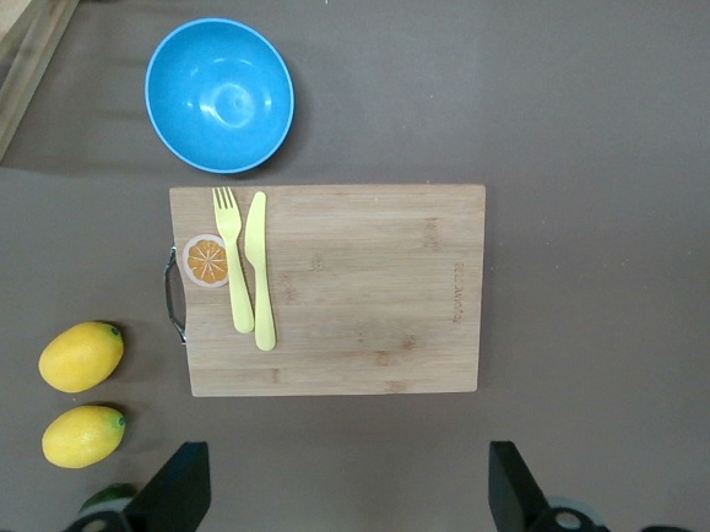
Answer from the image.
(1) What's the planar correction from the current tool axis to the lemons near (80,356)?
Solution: left 297 millimetres, down 51 millimetres
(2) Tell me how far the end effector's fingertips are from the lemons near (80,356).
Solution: approx. 436 millimetres
